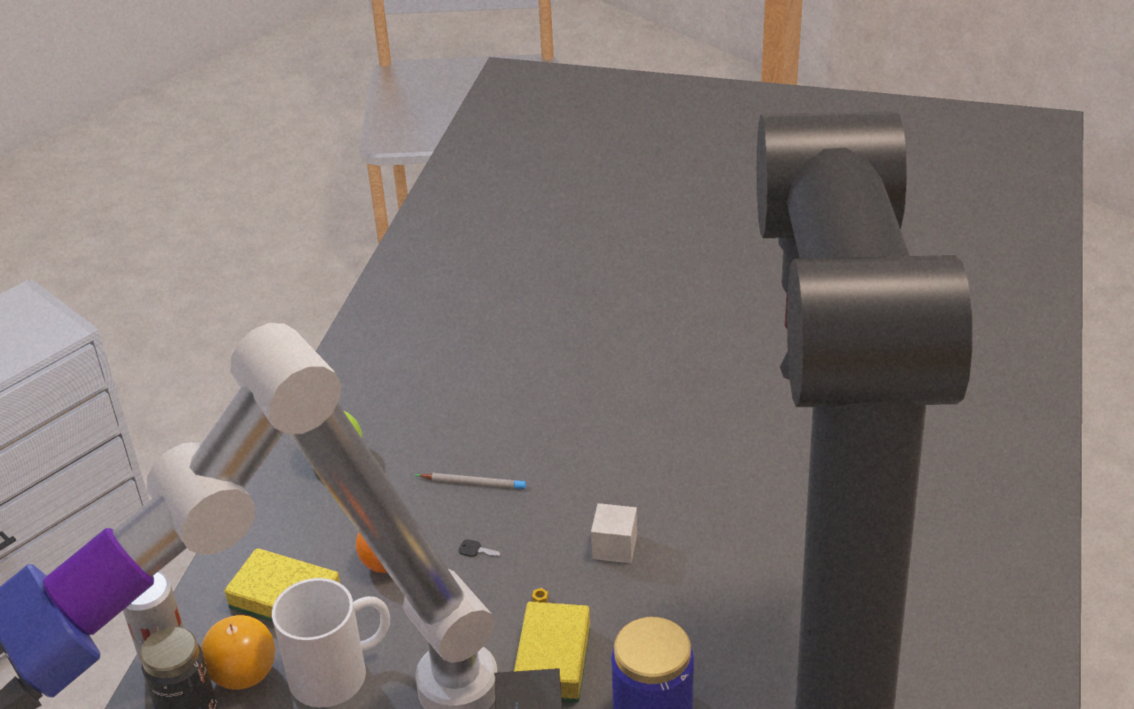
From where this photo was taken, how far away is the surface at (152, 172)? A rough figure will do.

4.2 m

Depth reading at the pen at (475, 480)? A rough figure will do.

1.9 m

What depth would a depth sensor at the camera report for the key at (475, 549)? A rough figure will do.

1.8 m

